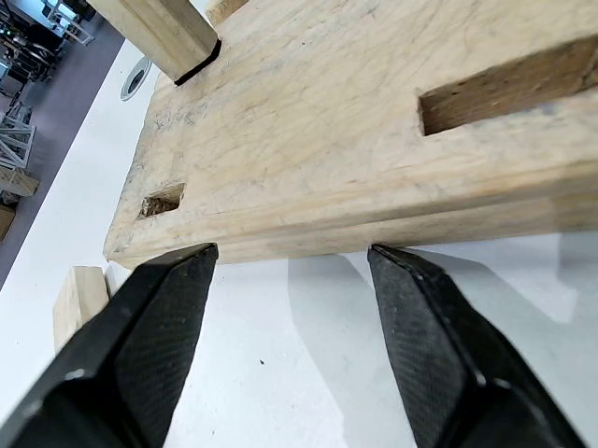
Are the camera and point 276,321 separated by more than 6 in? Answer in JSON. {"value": false}
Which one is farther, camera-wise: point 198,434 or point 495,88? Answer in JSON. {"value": "point 198,434"}
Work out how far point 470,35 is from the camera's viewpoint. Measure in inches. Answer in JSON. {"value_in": 2.9}
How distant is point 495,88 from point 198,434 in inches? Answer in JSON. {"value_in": 6.1}
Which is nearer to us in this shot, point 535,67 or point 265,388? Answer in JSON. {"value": "point 535,67"}
